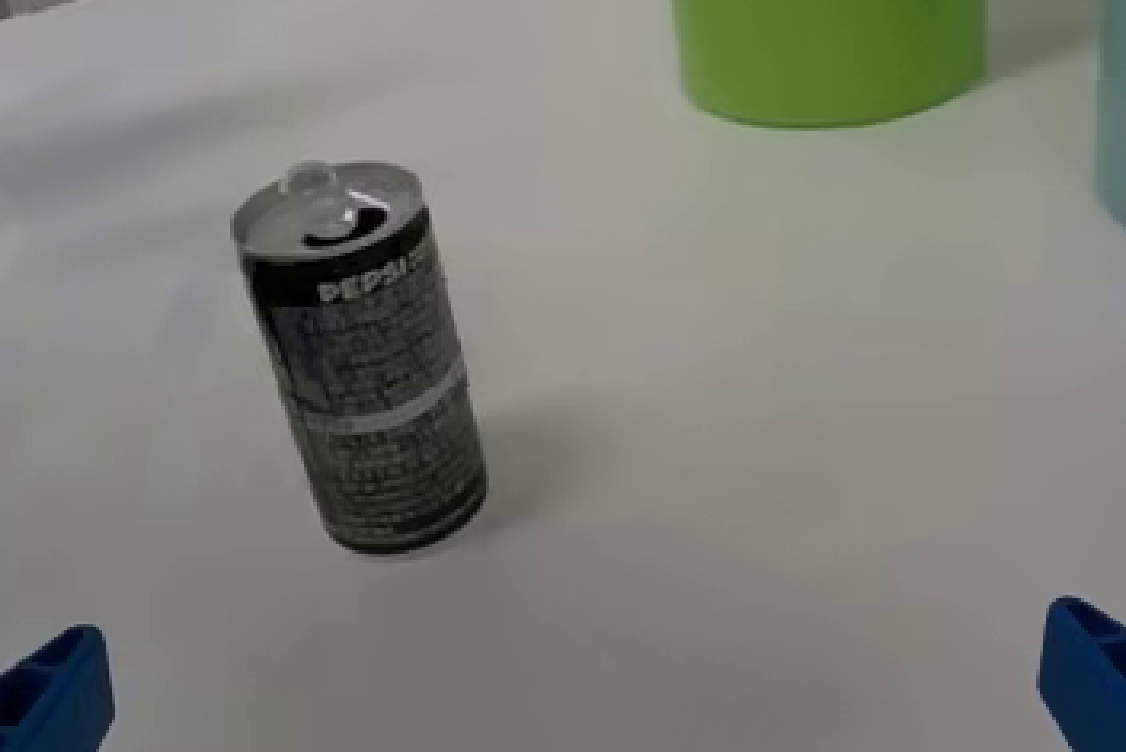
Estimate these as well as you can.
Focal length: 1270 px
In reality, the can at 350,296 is 1.9 inches wide.
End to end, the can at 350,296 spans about 4.4 inches.
